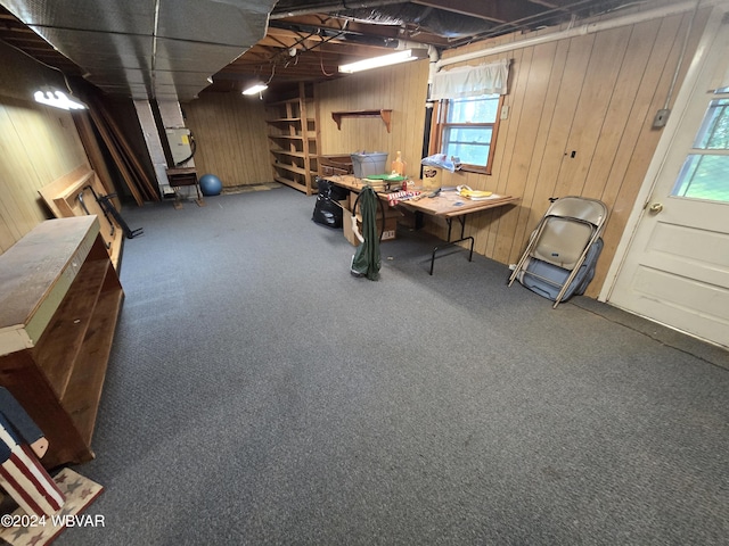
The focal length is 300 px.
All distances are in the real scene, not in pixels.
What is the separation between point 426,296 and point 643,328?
1.70 m

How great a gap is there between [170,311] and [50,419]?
55.0 inches

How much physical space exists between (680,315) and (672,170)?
43.4 inches

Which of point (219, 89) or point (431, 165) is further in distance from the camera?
point (219, 89)

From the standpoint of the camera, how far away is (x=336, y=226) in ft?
15.1

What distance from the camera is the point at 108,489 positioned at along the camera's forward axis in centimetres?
130

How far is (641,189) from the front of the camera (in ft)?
7.53

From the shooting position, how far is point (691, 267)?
218 centimetres

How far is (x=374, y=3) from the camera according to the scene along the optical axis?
6.72 ft

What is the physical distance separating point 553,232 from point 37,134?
16.4 ft

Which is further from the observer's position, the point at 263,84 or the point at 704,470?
the point at 263,84

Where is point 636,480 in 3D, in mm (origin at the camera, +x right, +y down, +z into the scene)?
(1226, 938, 1339)

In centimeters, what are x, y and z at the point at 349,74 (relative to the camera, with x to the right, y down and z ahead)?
(-27, -344, 513)

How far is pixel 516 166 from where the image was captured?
308cm

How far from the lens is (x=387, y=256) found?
3680 millimetres

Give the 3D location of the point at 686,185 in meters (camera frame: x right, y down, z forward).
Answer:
(2.31, -0.63, 2.13)

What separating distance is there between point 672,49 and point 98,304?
15.3ft

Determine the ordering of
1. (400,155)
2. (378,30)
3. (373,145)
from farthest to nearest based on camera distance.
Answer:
1. (373,145)
2. (400,155)
3. (378,30)

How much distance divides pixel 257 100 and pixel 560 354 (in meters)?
8.67

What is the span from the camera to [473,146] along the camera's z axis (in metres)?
3.53

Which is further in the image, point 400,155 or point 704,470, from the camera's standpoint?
point 400,155

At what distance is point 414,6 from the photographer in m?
2.39

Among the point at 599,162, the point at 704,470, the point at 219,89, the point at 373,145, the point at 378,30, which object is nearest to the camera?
the point at 704,470
